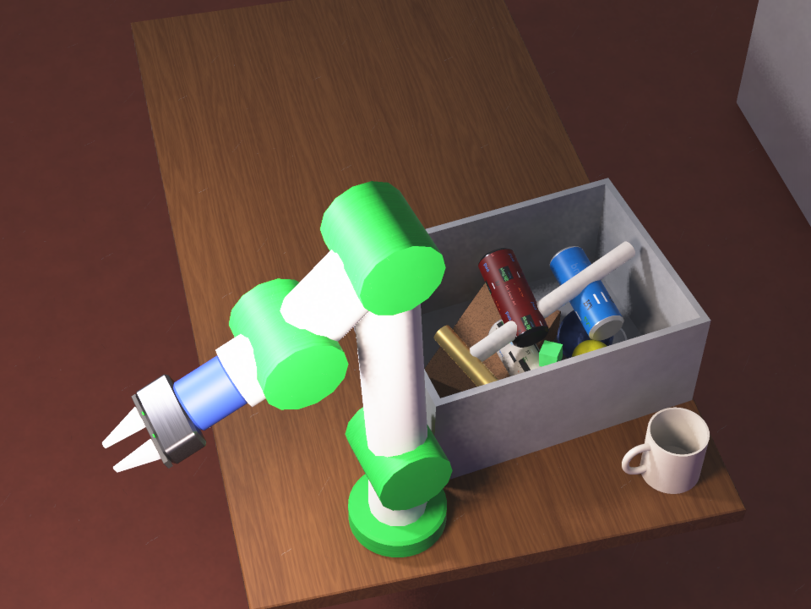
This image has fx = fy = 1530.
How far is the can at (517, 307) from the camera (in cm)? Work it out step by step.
Actual size: about 14.1 cm
Edge pixels: (491, 250), (534, 343)
Size in the image = sqrt((534 - 491)^2 + (343 - 250)^2) = 102 px
Distance from the camera = focal length * actual size / size in the image = 1530 * 14.1 / 102 = 211.5 cm
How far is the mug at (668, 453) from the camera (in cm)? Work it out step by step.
Actual size: about 11.4 cm
Edge pixels: (651, 485), (692, 412)
Size in the image = sqrt((692 - 651)^2 + (485 - 412)^2) = 84 px
Distance from the camera = focal length * actual size / size in the image = 1530 * 11.4 / 84 = 207.6 cm
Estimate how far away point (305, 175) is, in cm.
248.6
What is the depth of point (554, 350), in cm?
206.6
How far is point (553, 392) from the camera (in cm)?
203.1
